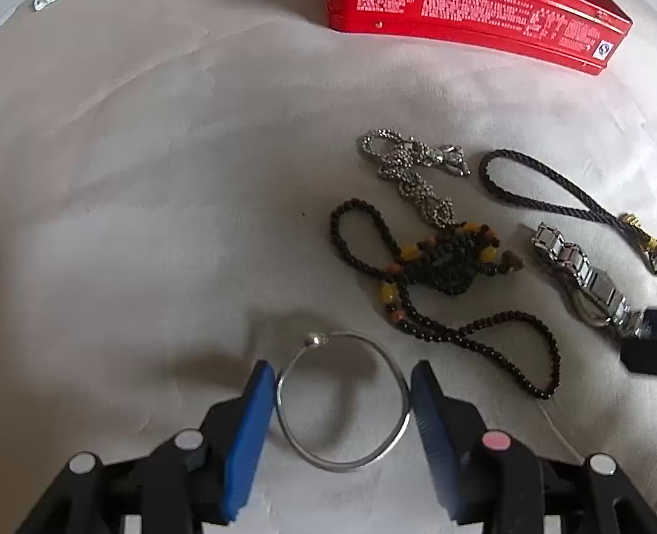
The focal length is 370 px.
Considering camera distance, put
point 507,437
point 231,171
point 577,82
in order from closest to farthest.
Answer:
point 507,437 → point 231,171 → point 577,82

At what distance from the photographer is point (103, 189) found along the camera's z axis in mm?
162

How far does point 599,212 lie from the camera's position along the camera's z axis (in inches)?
6.69

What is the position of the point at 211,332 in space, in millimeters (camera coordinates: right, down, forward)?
(-46, 25, 138)

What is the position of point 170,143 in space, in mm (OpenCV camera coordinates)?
(-82, -64, 174)

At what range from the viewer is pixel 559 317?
5.74 inches

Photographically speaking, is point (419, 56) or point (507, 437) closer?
point (507, 437)

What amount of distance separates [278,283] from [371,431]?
0.068 metres

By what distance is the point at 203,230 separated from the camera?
0.155 metres

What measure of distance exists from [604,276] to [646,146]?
167 millimetres

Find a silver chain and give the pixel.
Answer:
(411, 167)

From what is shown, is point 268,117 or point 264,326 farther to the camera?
point 268,117

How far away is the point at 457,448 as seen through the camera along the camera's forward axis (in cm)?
7.2

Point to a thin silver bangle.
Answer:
(341, 464)

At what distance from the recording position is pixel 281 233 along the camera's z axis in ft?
0.511

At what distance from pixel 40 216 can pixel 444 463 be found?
21.4 cm

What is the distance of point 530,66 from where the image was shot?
0.221 meters

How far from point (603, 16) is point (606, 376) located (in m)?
0.263

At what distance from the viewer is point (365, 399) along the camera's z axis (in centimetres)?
13.1
